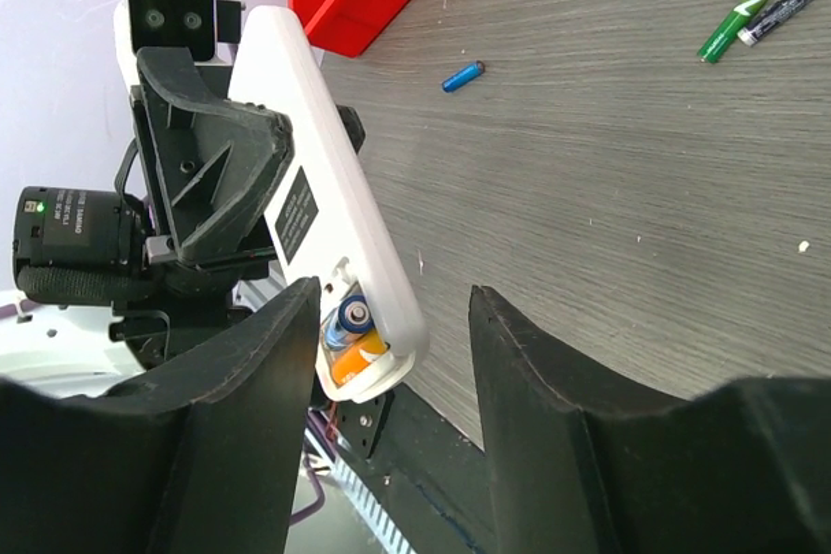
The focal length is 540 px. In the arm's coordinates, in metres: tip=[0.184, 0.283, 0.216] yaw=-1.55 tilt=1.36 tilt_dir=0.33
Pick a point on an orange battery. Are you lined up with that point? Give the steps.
Orange battery: at (356, 359)
Spot straight below the gripper: (393, 294)
Offset right in the image: about -0.016 m
Offset up in the image: about -0.017 m
Image right, in the arm's axes = (cos(yaw), sin(yaw)) = (cos(-1.55), sin(-1.55)) = (0.021, -1.000)
Image up, in the arm's axes = (-sin(yaw), cos(yaw)) = (1.000, 0.021)
Move = offset right * image right + offset up * image up = -0.016 * (0.021, -1.000) + (-0.017) * (1.000, 0.021) = (-0.017, 0.016) m
Goal = tip + move = (0.184, 0.283) + (-0.017, 0.016) = (0.167, 0.299) m
Length of the move = sqrt((-0.017)^2 + 0.016^2) = 0.023 m
Lined up (within 0.02 m)? 0.023 >= 0.02, so no
